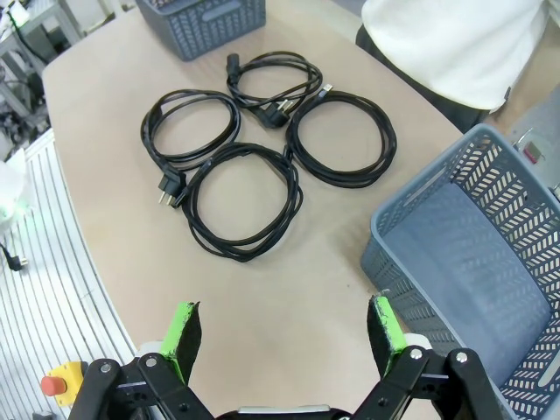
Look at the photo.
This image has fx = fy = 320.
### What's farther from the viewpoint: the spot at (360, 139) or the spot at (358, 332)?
the spot at (360, 139)

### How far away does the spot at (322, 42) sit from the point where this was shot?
55.9 cm

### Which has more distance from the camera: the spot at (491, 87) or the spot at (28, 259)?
the spot at (28, 259)

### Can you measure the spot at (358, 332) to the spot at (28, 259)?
71.7 cm

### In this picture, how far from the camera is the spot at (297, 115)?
46.8 cm

